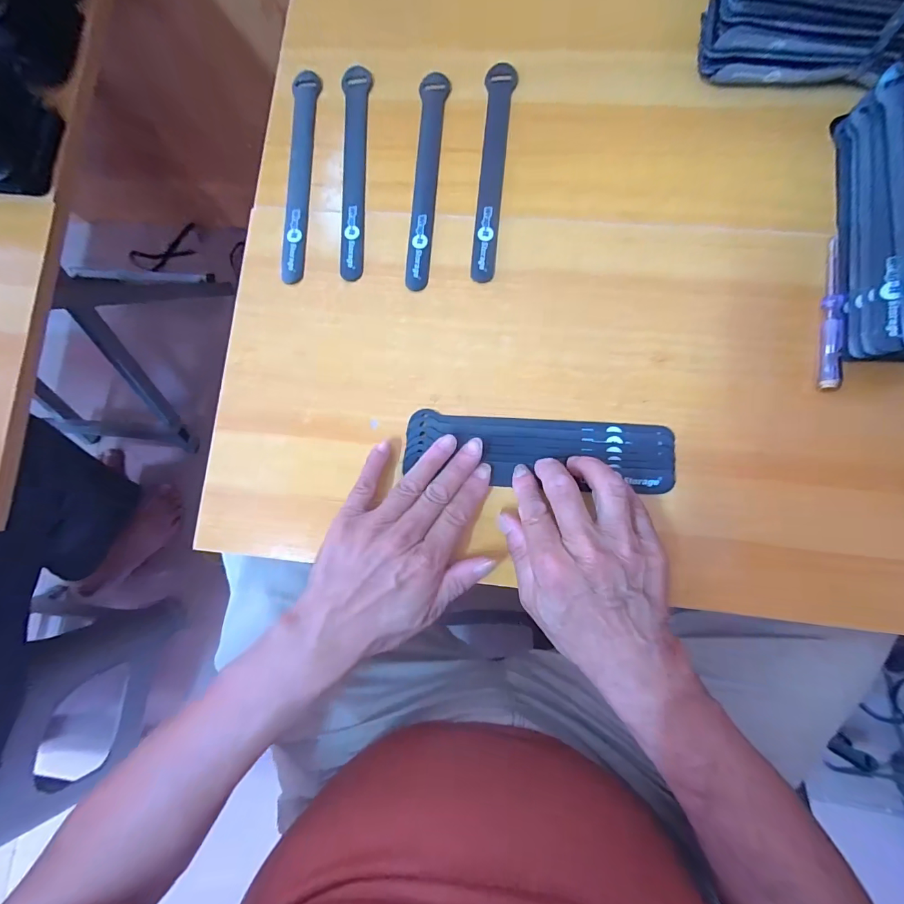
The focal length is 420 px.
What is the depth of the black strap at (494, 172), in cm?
35.1
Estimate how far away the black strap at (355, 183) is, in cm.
36.0
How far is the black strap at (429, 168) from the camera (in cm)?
35.7
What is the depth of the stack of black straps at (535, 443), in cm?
32.2
